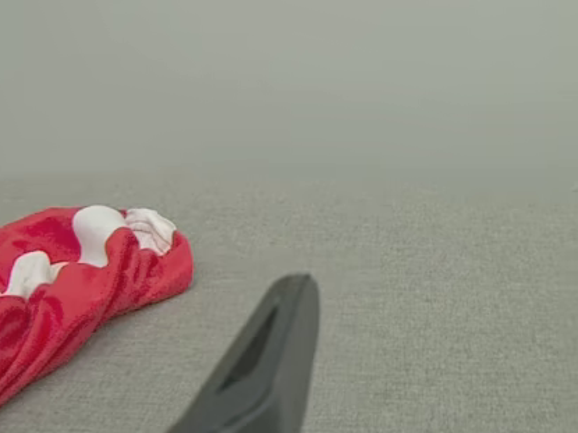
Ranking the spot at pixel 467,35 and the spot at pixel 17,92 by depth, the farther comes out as the spot at pixel 17,92.
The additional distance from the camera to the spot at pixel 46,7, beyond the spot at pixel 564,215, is 39.6cm.
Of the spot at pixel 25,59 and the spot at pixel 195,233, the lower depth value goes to the spot at pixel 195,233.
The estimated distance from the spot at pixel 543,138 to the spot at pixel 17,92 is 60.8cm.
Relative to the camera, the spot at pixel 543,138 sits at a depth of 77.6cm.
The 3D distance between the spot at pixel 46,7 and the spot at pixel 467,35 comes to 45.5cm.
